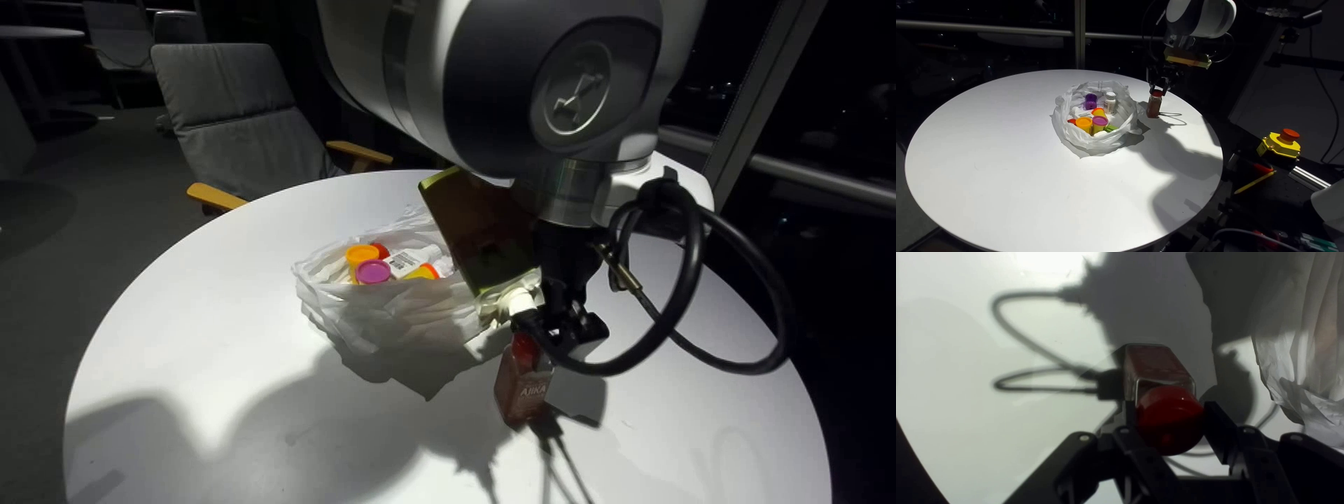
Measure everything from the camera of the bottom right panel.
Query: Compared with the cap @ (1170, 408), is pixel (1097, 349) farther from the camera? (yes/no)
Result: Yes.
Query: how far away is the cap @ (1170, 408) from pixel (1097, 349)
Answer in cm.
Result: 11.7 centimeters.
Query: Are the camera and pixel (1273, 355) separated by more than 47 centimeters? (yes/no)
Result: No.
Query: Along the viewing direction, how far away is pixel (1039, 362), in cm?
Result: 25.2 centimeters.
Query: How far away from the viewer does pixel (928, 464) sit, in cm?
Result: 29.0 centimeters.
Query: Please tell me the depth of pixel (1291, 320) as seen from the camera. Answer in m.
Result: 0.233 meters.
